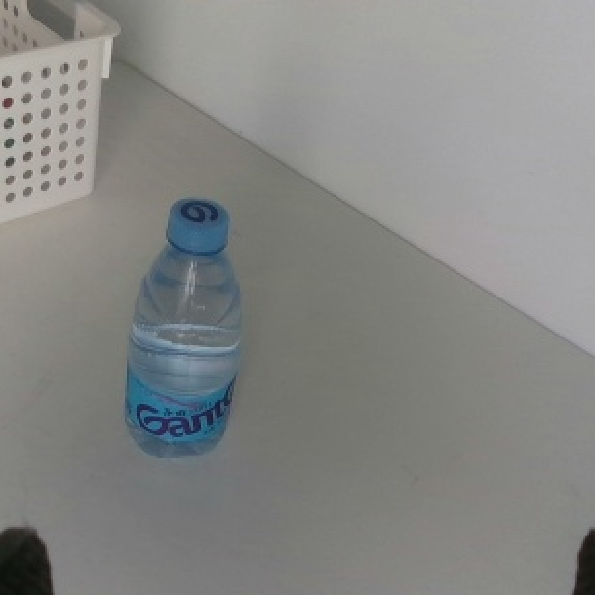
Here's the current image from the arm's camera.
- Which would be harder to squeeze onto a nearly full shelf, the bottle at (186, 318) or the blue cap at (199, 215)?
- The bottle.
- Would a negative result for the width of the blue cap at (199, 215) minus the width of the bottle at (186, 318) indicate a calculation mistake?
- No.
